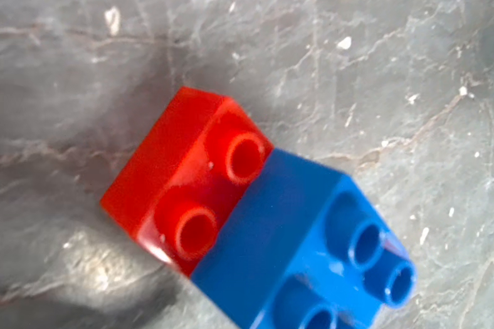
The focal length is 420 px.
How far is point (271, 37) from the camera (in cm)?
10.8
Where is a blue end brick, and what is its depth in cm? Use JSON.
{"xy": [303, 267], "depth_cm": 8.1}
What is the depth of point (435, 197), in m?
0.17
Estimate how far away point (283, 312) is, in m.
0.08
